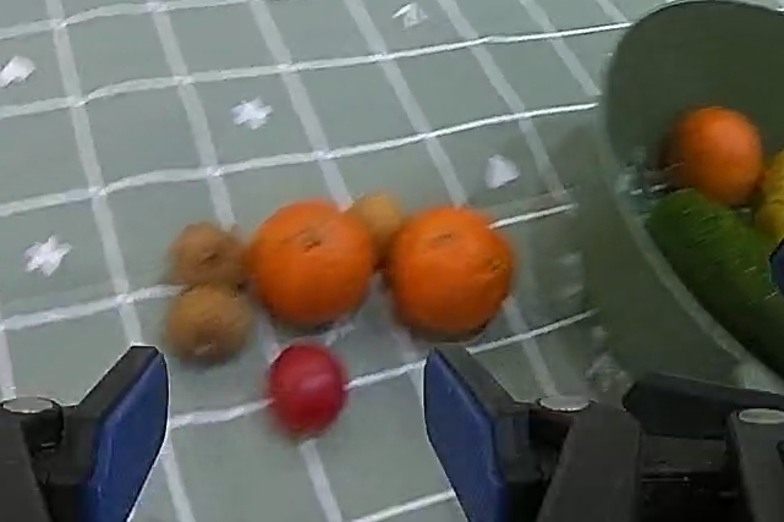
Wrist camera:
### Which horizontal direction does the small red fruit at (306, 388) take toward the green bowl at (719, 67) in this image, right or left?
Right

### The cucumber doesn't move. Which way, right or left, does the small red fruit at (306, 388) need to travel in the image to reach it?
Right

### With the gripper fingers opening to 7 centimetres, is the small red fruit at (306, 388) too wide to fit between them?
No

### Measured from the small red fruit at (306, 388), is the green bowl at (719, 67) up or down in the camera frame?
Up

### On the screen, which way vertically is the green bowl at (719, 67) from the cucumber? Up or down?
Up

